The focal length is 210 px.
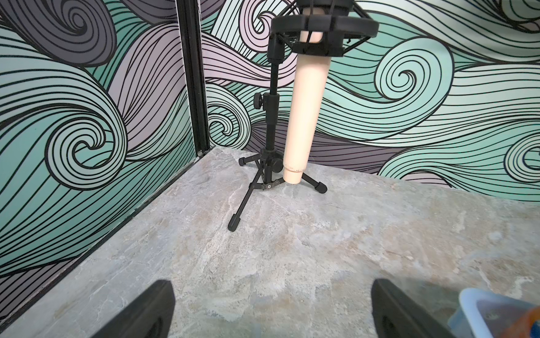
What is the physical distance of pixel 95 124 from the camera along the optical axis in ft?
0.966

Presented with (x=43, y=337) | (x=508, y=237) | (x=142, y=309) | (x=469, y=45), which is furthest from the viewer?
(x=469, y=45)

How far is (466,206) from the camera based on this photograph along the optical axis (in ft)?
1.242

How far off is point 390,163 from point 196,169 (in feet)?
1.416

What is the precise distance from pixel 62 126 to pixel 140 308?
296mm

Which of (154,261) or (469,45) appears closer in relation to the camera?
(154,261)

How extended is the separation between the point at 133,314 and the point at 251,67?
18.32 inches

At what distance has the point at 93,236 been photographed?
0.318 meters

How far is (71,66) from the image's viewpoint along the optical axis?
25.8cm

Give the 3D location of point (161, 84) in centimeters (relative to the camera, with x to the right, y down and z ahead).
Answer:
(-21.1, -15.4, 40.6)

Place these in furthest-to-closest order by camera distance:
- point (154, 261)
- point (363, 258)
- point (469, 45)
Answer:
point (469, 45) > point (363, 258) > point (154, 261)

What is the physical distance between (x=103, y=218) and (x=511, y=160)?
0.766m

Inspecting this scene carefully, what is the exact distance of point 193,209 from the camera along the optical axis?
1.067ft

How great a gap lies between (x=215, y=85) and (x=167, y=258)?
380 mm

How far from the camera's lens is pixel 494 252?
0.956 ft

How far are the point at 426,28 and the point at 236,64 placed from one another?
14.38 inches

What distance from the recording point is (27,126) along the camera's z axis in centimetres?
22.6

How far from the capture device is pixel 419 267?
262mm

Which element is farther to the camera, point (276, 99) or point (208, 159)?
point (208, 159)

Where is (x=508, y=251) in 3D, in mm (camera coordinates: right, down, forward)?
(348, 113, 295)

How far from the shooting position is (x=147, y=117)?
1.268ft

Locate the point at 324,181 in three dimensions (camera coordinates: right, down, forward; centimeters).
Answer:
(11.1, 2.4, 41.7)

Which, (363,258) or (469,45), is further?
(469,45)
